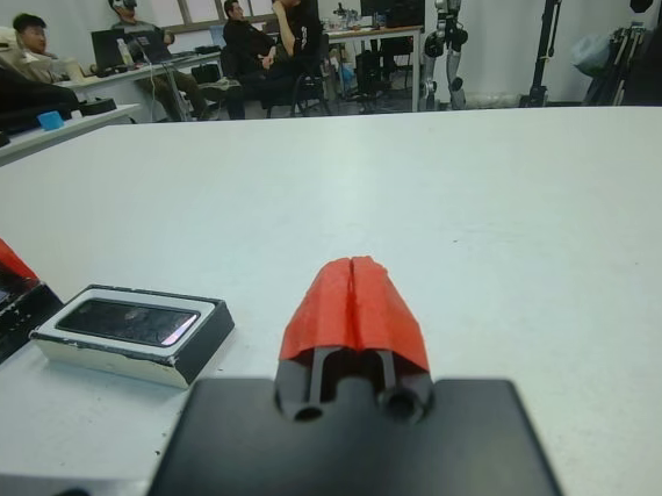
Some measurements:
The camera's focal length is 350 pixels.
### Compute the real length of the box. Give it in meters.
About 0.107 metres, I think.

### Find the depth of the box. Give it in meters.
Looks like 0.175 metres.

